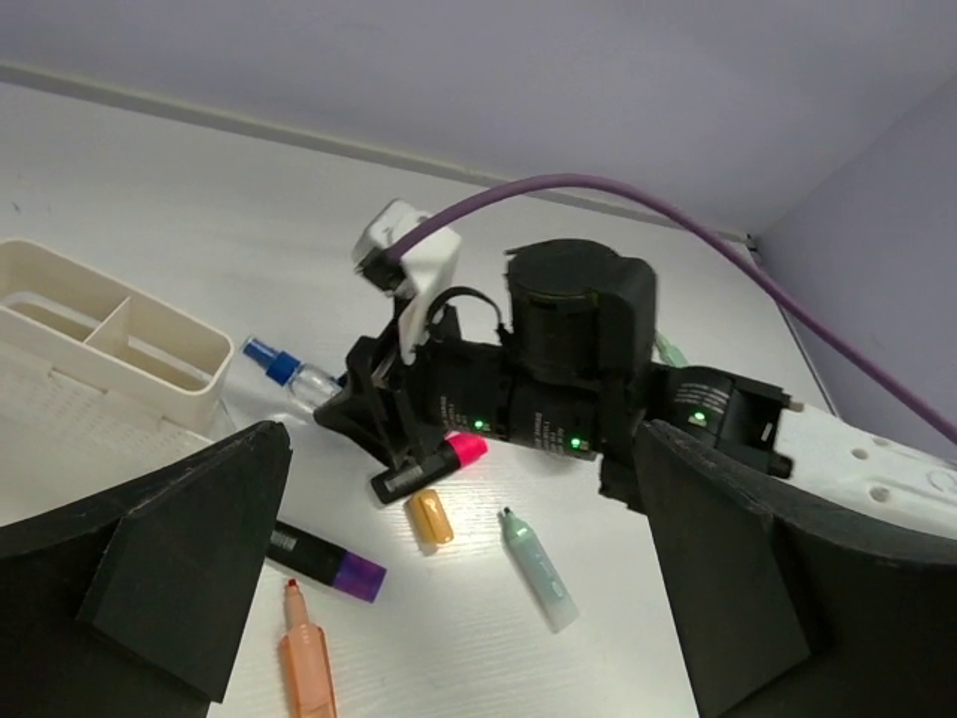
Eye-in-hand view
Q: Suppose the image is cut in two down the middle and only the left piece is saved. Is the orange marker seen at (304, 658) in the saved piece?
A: yes
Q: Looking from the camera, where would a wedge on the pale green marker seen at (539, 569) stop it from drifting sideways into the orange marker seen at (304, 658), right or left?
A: left
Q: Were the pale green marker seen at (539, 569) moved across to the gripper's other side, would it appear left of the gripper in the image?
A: yes
